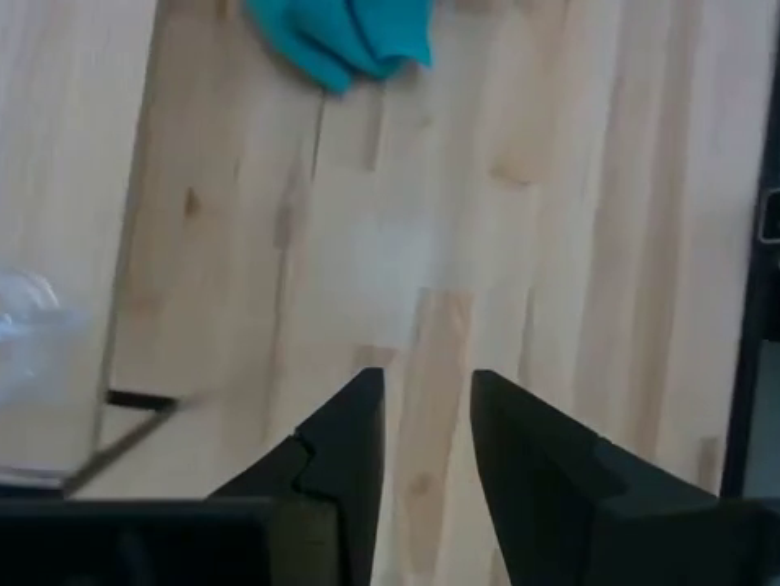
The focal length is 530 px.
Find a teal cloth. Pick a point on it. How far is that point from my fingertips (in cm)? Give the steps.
Where the fingertips would meet: pixel (430, 391), depth ≈ 11.0 cm
Teal cloth: pixel (341, 38), depth ≈ 35.5 cm
Ahead = object depth - fingertip depth = 35.5 - 11.0 = 24.5 cm
Right of the fingertips ≈ -3.7 cm
Down from the fingertips ≈ -19.5 cm
Total distance = sqrt(ahead^2 + right^2 + down^2) = sqrt(24.5^2 + (-3.7)^2 + (-19.5)^2) = 31.5 cm
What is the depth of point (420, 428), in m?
0.40
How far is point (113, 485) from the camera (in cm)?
37.3
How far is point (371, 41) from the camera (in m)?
0.37
